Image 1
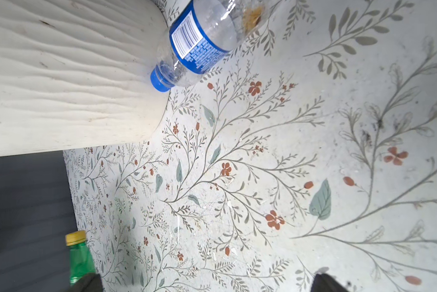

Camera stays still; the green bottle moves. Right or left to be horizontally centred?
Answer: right
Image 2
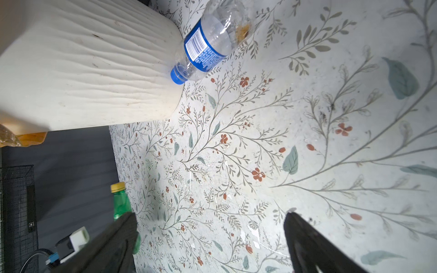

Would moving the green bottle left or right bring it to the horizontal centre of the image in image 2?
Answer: right
